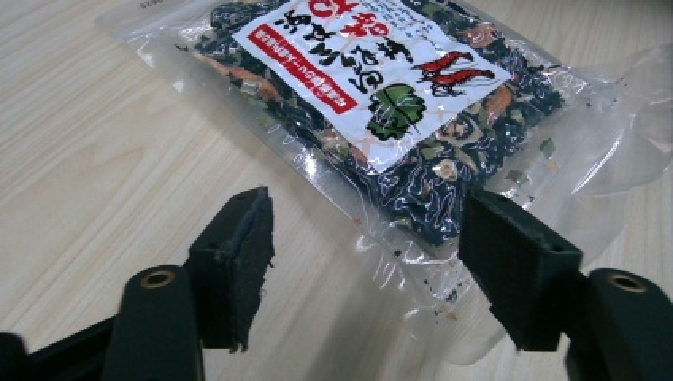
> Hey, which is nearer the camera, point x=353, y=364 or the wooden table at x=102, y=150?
Of point x=353, y=364 and the wooden table at x=102, y=150, the camera is closer to point x=353, y=364.
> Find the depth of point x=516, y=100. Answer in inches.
In camera coordinates, point x=516, y=100 has a depth of 6.9 in.
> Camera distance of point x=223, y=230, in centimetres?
Seen from the camera, point x=223, y=230 lies at a depth of 7.3 cm.
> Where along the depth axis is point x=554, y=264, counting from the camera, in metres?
Looking through the camera, point x=554, y=264 is about 0.068 m away.
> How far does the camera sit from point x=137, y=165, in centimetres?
Point x=137, y=165 lies at roughly 16.0 cm from the camera.
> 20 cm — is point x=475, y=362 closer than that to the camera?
yes
